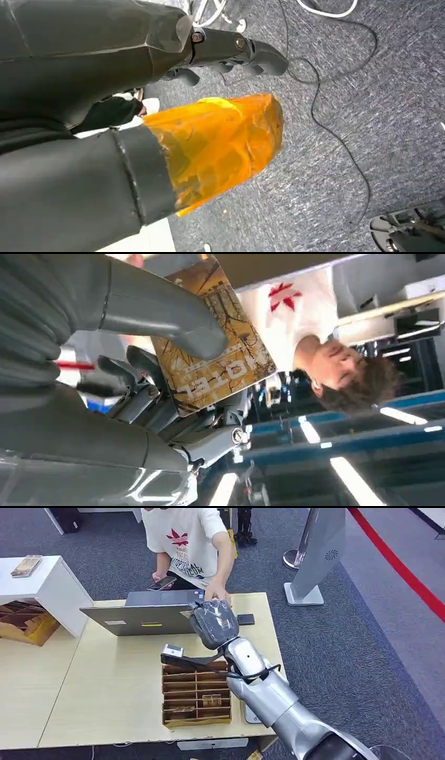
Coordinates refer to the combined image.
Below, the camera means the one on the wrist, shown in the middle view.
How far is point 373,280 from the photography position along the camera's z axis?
8.274ft

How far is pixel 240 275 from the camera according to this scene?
219mm

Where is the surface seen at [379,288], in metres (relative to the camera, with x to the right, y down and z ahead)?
(1.679, -0.979, 2.494)

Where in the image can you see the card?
[229, 368]

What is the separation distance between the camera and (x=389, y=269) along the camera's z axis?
247.7 centimetres

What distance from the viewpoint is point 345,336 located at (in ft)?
8.80

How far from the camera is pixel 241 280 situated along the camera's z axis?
8.56 inches

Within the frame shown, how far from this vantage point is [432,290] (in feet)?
6.86

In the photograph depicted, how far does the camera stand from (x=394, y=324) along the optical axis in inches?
98.61

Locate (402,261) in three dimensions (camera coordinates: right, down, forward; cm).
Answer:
(188.0, -124.1, 244.4)

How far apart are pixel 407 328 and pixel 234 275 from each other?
2.99 metres

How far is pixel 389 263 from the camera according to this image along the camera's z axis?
97.88 inches
